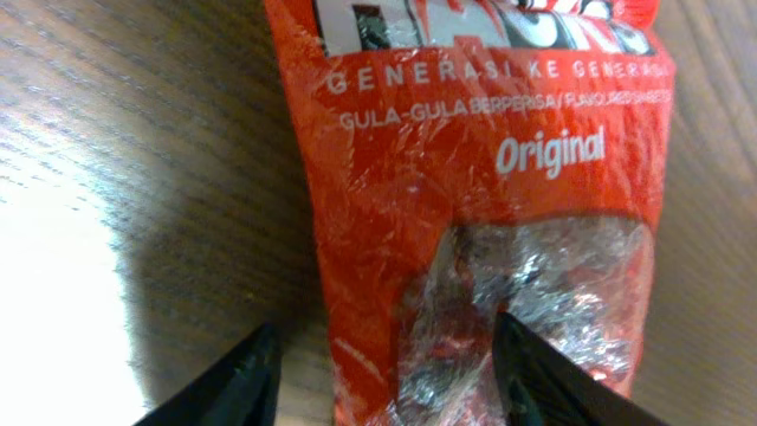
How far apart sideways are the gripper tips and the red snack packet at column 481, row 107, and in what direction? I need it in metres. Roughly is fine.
Probably 0.02 m right.
